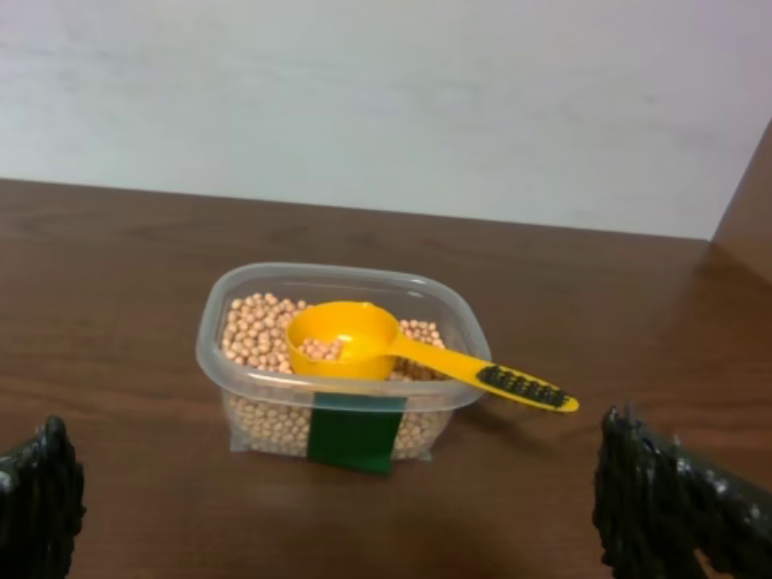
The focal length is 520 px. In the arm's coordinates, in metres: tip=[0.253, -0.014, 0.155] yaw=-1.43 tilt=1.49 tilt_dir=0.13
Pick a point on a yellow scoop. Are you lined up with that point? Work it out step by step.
Yellow scoop: pixel (356, 322)
Going straight down, the gripper lands: below the picture
Gap right in the picture: about 0.025 m
Gap up in the picture: about 0.207 m
Picture right, in the arm's axes = (cos(yaw), sin(yaw)) = (cos(-1.43), sin(-1.43)) = (0.140, -0.990)
Picture up, in the arm's axes = (-sin(yaw), cos(yaw)) = (0.990, 0.140)
Move = gap right * picture right + gap up * picture up = 0.025 * (0.140, -0.990) + 0.207 * (0.990, 0.140) = (0.208, 0.004) m
Target = tip + move = (0.253, -0.014) + (0.208, 0.004) = (0.461, -0.010) m
Length of the move = sqrt(0.208^2 + 0.004^2) = 0.208 m
Lined up (within 0.02 m)? 0.208 >= 0.02, so no
